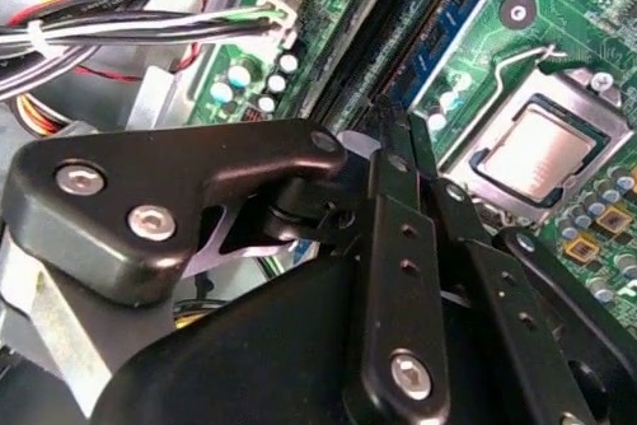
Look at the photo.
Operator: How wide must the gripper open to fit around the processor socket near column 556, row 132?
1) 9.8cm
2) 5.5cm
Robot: 2
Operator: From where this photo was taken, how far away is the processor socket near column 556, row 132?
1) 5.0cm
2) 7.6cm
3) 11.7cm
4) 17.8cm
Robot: 4
